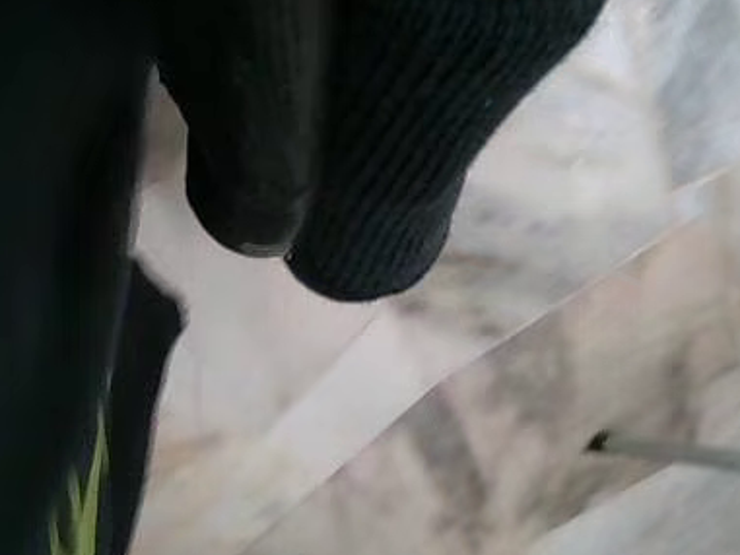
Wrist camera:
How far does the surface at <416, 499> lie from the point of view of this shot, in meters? 0.951 m
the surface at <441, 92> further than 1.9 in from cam Yes
